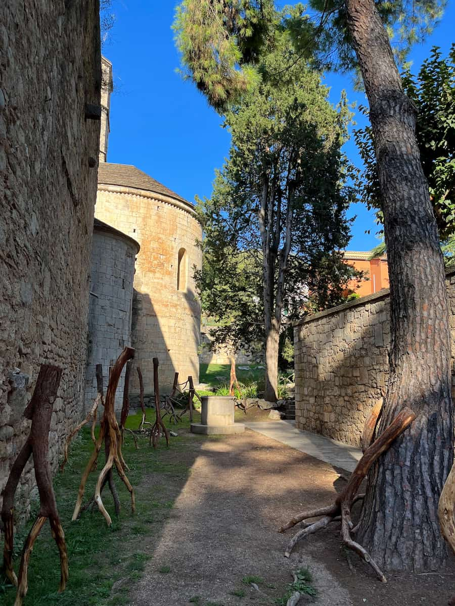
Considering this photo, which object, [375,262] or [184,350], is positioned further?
[375,262]

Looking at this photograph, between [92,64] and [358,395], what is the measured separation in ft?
22.6

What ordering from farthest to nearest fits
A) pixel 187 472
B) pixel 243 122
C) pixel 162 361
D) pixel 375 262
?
pixel 375 262
pixel 162 361
pixel 243 122
pixel 187 472

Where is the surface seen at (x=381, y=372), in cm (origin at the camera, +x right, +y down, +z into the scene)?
(243, 110, 675)

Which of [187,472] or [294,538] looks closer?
[294,538]

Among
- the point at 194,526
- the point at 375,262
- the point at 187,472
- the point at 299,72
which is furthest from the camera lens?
the point at 375,262

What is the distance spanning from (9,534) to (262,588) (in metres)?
1.49

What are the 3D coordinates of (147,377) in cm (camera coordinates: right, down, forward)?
(-319, 297, 1708)

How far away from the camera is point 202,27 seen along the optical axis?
5.61m

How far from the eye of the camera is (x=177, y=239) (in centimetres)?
1886

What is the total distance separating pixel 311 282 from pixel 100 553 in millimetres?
12600

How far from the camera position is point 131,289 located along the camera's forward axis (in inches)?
532

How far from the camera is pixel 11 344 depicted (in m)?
2.88

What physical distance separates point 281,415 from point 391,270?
386 inches

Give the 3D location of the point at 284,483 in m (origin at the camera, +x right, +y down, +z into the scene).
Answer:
(0.70, 2.21, 5.26)

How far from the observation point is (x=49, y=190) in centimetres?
386

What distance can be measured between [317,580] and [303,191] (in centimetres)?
1353

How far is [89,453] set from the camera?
661 cm

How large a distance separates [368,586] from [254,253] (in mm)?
13582

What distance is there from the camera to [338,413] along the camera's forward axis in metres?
8.15

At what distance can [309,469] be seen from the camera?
5.93 m

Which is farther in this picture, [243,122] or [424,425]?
[243,122]

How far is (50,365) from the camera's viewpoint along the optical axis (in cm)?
219
